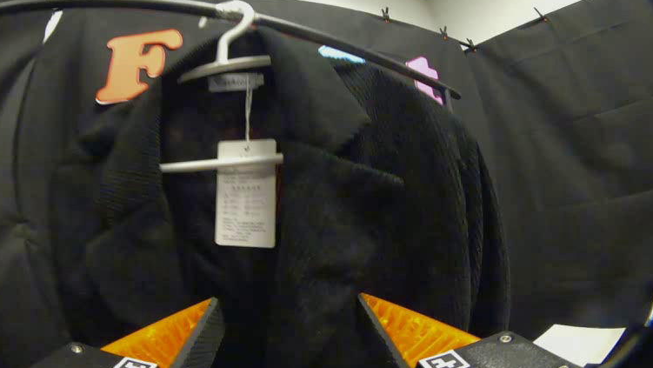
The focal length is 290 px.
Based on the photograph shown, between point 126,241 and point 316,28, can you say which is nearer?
point 126,241

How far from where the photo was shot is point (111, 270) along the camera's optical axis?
156 mm

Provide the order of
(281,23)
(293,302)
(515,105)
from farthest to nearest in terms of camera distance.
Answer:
(515,105), (281,23), (293,302)

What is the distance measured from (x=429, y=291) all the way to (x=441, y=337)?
7.5cm

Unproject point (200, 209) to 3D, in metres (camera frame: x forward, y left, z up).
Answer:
(0.225, 0.109, -0.026)

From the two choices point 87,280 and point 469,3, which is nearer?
point 87,280

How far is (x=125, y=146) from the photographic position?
7.21 inches

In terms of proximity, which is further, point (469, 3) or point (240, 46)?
point (469, 3)

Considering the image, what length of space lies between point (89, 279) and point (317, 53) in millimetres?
282

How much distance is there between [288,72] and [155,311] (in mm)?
226

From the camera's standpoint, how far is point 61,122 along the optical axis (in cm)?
58.7

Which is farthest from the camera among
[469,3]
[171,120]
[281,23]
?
[469,3]

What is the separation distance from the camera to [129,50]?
0.700 m

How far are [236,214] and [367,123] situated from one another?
5.37 inches

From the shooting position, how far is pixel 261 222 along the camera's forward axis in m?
0.228

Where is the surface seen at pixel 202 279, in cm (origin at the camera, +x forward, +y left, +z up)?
(20.8, 10.2, -9.5)

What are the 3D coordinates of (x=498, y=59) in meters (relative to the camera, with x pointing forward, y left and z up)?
(1.196, -1.000, 0.746)

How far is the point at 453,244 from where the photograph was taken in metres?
0.172

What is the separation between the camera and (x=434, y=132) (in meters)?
0.185

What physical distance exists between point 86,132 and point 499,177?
1518 millimetres

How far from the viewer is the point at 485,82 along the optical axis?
1.271 metres

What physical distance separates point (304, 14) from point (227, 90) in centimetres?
102.0

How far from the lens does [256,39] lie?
22.3 centimetres
